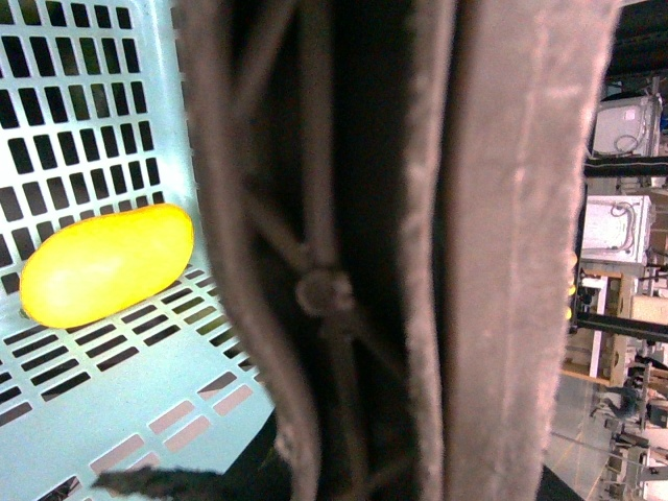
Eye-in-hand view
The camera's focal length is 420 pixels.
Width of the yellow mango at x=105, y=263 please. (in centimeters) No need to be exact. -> 6 cm
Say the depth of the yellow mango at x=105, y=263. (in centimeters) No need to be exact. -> 25 cm
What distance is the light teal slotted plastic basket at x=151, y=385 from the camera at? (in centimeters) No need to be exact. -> 24 cm
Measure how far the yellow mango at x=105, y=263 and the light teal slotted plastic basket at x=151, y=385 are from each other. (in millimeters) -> 80 mm
